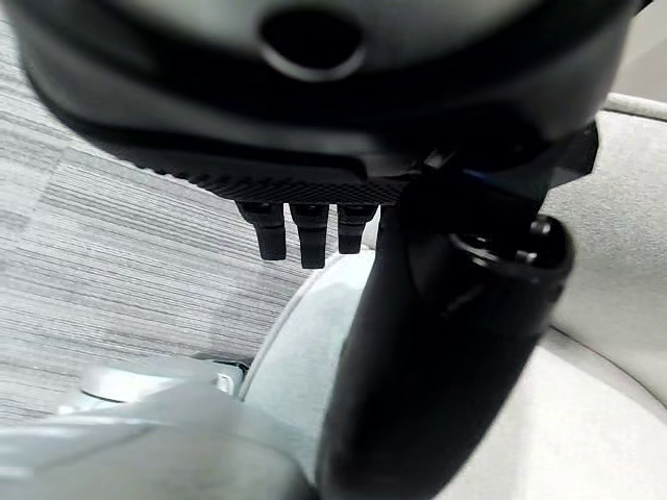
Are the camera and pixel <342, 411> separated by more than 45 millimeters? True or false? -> True
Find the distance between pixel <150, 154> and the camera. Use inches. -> 2.4 inches
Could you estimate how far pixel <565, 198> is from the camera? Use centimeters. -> 17.5 centimeters
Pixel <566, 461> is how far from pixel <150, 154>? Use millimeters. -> 354 millimeters
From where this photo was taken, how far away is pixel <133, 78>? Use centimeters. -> 4.6 centimeters
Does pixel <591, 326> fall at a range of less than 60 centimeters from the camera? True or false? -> True
